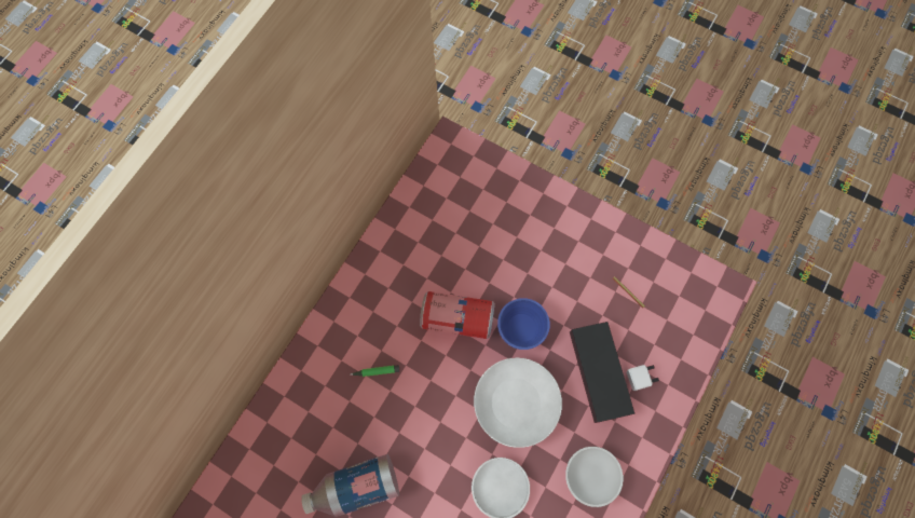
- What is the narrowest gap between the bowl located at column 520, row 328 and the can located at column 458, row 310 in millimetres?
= 9
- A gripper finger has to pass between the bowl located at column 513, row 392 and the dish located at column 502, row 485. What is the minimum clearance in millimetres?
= 23
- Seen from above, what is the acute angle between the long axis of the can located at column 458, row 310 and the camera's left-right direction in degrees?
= 9
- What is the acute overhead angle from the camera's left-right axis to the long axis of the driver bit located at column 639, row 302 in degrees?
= 47
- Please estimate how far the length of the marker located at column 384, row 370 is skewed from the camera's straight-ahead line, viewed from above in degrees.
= 86
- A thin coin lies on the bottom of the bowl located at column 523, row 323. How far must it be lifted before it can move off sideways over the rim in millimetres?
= 42
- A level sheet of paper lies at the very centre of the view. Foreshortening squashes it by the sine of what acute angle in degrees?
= 73
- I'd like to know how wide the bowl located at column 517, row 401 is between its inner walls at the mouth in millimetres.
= 142
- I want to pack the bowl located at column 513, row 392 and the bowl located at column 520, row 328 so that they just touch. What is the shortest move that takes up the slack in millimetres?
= 14
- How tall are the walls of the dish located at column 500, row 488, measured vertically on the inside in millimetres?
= 18
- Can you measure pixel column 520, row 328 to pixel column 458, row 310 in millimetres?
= 127
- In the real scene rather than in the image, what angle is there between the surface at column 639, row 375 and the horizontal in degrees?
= 1
